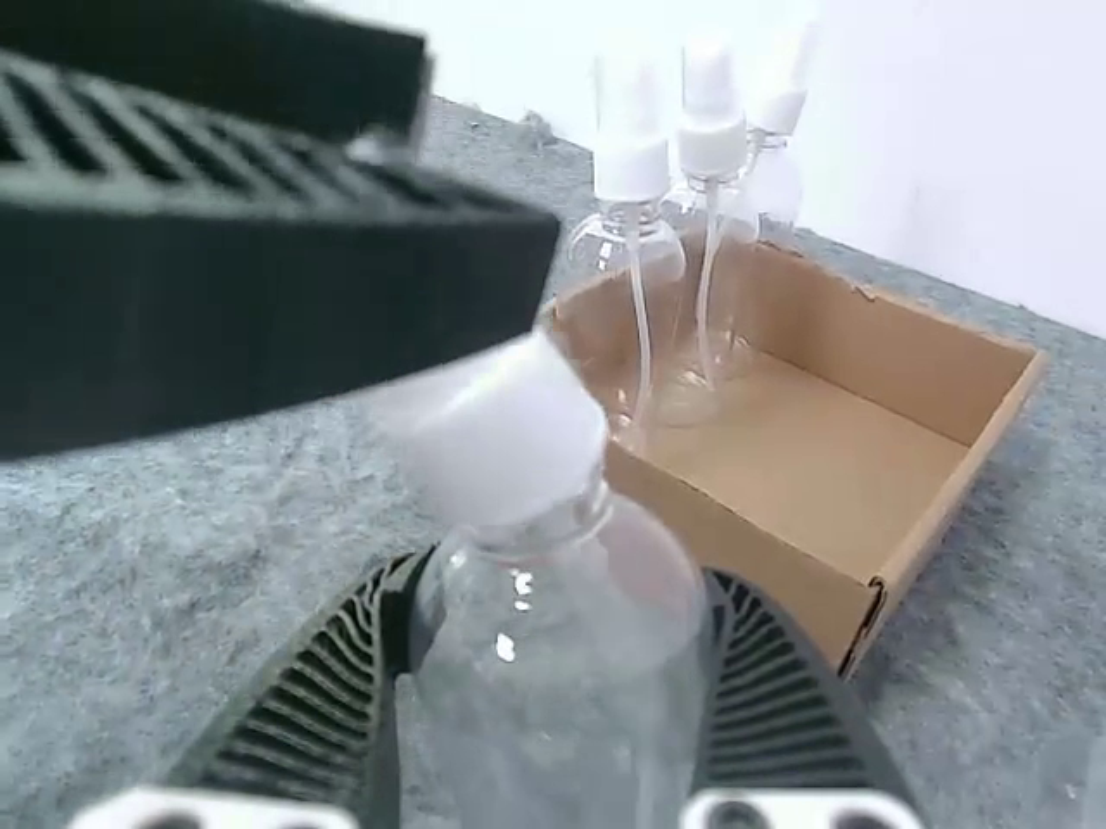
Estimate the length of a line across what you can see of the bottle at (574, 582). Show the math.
Actual span: about 4.4 cm
Endpoints: (415, 598), (699, 571)
Apparent span = sqrt((699 - 415)^2 + (598 - 571)^2) = 285 px
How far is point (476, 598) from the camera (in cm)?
11.2
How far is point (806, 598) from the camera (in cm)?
20.9
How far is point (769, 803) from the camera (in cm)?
8.1
